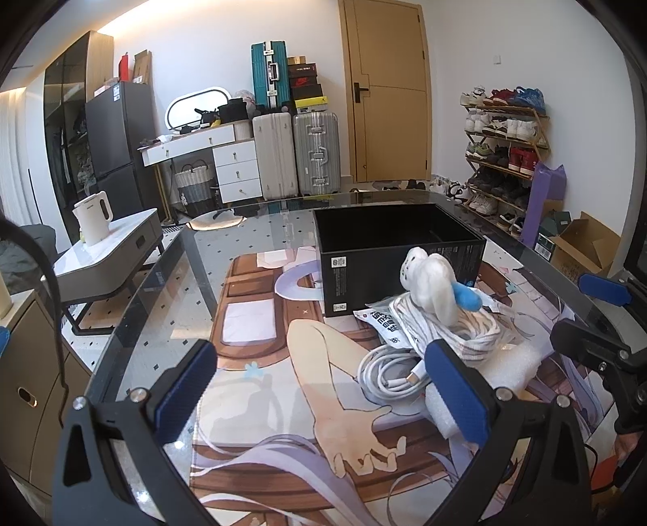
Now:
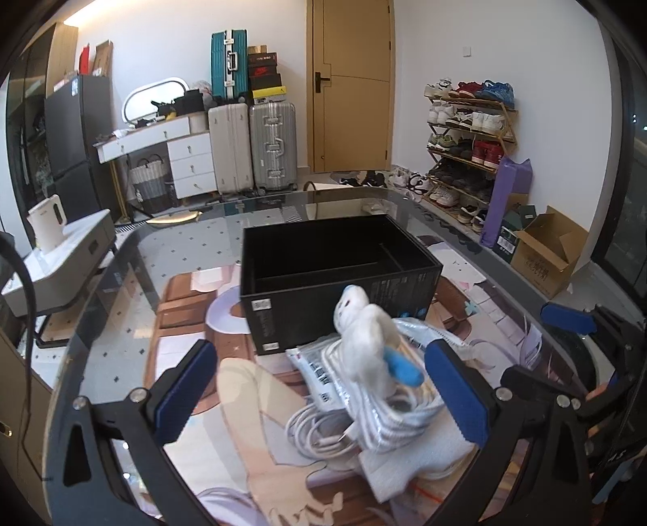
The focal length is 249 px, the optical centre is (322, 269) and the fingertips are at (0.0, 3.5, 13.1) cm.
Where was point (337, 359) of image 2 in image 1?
[405, 307]
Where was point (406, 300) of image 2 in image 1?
[457, 269]
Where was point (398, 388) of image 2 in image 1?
[459, 318]
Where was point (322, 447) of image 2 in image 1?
[390, 387]
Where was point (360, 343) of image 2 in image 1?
[432, 269]
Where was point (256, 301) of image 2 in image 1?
[334, 258]
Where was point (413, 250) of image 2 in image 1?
[459, 229]
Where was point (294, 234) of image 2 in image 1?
[357, 214]
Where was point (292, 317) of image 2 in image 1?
[361, 279]
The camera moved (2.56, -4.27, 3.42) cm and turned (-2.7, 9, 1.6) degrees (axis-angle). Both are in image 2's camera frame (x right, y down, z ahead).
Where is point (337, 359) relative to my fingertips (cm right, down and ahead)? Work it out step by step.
Match in image 1: (405, 307)
Lens distortion: small
Corrected for the turn = (405, 307) rotated by (2.7, -9, -1.6) degrees = (364, 292)
Parallax in y = 292 - 359 = -67 px
Pixels from centre = 292 - 269 = 23 px
Depth = (focal length × move down - pixels from centre × move ahead) / parallax = (249 × (-4.27) - 23 × 3.42) / (-67) = (-1063.23 - 78.66) / (-67) = -1141.89 / (-67) = 17.0 cm
Right of the camera ≈ 1.1 cm
Down from the camera ≈ 6.5 cm
From the fingertips = (right, down, depth) - fingertips = (1.1, 6.5, 17.0) - (0.0, 3.5, 13.1) = (1.1, 3.0, 3.9) cm
If I closed now, would that point be between the fingertips? no
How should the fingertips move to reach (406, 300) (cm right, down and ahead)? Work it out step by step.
Match in image 1: (457, 269)
Lens distortion: noticeable, but triangulation still works here
Corrected for the turn = (457, 269) rotated by (2.7, -9, -1.6) degrees = (410, 255)
Parallax in y = 255 - 300 = -45 px
Pixels from centre = 255 - 269 = -14 px
Depth = (focal length × move down - pixels from centre × move ahead) / parallax = (249 × (-4.27) - (-14) × 3.42) / (-45) = (-1063.23 - (-47.88)) / (-45) = -1015.35 / (-45) = 22.6 cm
Right of the camera ≈ 8.0 cm
Down from the camera ≈ 3.0 cm
From the fingertips = (right, down, depth) - fingertips = (8.0, 3.0, 22.6) - (0.0, 3.5, 13.1) = (8.0, -0.5, 9.5) cm
If I closed now, would that point be between the fingertips? no
